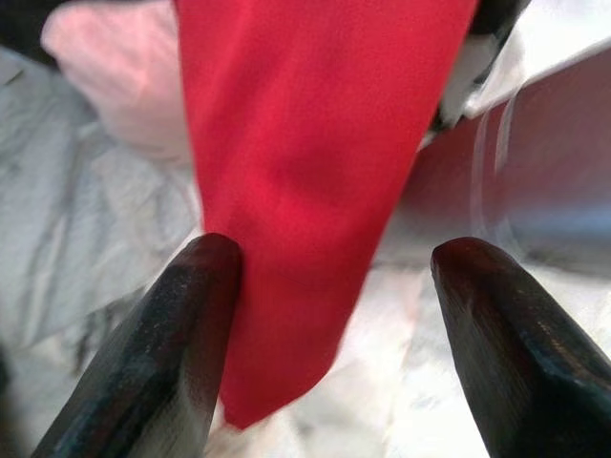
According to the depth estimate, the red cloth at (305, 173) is eighty-seven millimetres from the camera.
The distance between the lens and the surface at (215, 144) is one hundred three millimetres.
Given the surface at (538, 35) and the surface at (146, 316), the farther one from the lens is the surface at (538, 35).
